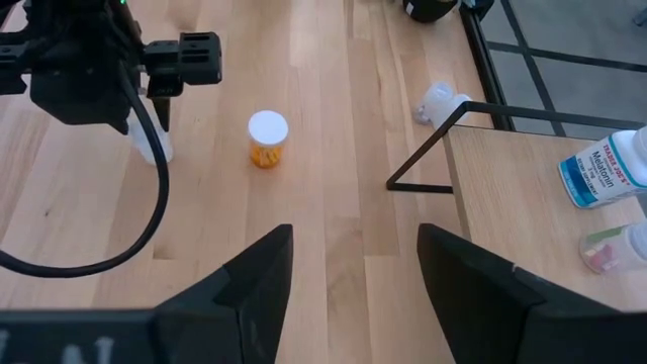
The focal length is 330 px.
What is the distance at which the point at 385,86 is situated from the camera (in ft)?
1.713

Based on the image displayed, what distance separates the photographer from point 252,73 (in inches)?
18.79

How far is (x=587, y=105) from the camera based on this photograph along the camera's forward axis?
2027mm

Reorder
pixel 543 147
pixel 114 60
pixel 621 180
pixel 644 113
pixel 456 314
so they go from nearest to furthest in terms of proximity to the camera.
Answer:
pixel 456 314 → pixel 114 60 → pixel 621 180 → pixel 543 147 → pixel 644 113

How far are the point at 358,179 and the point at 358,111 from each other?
0.113m

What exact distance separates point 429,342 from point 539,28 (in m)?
2.677

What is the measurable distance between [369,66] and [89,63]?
0.407 m

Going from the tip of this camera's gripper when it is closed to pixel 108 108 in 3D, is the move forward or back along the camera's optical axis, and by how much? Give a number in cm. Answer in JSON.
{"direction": "forward", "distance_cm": 11.9}

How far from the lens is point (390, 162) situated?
46.2cm

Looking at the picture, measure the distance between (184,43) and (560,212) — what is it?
1.216 feet

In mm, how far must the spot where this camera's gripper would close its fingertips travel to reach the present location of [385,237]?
316

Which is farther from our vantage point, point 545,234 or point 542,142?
point 542,142

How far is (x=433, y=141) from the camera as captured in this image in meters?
0.331

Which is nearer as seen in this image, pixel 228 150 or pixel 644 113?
pixel 228 150

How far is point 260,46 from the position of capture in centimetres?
50.3

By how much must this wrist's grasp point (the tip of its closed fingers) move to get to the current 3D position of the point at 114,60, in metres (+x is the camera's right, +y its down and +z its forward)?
(-0.153, -0.100, 0.112)

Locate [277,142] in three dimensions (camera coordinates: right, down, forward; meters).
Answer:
(-0.050, -0.042, 0.362)

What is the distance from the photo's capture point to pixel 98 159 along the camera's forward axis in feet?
1.240

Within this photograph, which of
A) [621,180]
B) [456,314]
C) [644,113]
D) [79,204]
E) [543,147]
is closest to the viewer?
[456,314]

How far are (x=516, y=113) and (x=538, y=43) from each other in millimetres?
2461

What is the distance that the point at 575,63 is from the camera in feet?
7.192

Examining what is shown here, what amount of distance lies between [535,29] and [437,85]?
2.413m

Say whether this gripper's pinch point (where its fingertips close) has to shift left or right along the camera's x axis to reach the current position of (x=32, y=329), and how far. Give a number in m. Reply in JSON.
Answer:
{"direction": "left", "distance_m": 0.041}

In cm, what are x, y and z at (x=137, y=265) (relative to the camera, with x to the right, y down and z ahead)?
(-19.4, 9.0, 34.1)

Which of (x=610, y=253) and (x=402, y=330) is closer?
(x=610, y=253)

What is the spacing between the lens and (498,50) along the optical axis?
2080 millimetres

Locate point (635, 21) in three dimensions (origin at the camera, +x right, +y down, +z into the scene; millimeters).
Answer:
(2494, -1255, 2584)
